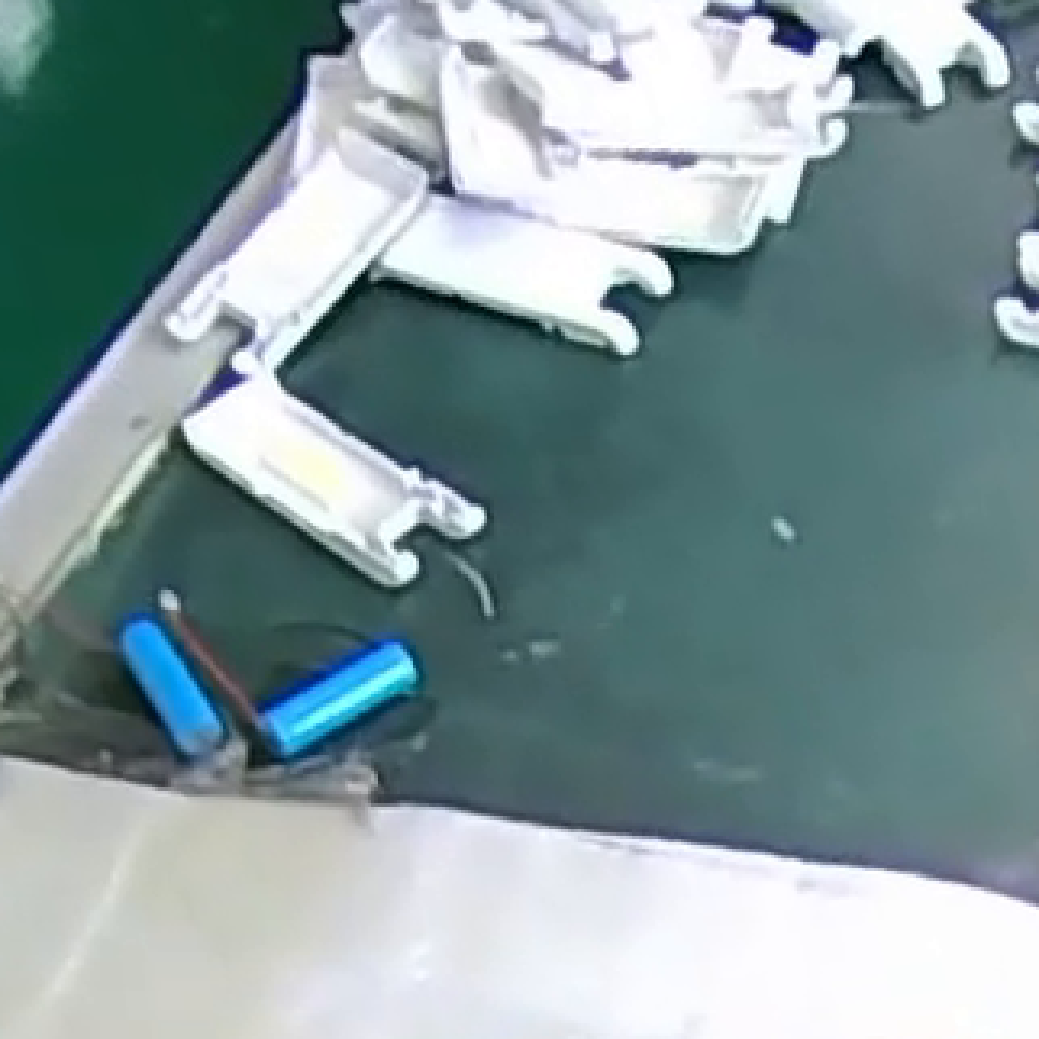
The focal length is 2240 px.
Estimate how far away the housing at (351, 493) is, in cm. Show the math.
Endpoints: (223, 390), (465, 541)
Actual span ≈ 9.3 cm
Span in the image = √((465 − 223)² + (541 − 390)²) = 285 px
Depth = focal length × actual span / span in the image = 2240 × 9.3 / 285 = 73.1 cm
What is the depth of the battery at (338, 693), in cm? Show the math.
Endpoints: (264, 745), (414, 655)
Actual span ≈ 5.2 cm
Span in the image = √((414 − 264)² + (745 − 655)²) = 175 px
Depth = focal length × actual span / span in the image = 2240 × 5.2 / 175 = 66.6 cm
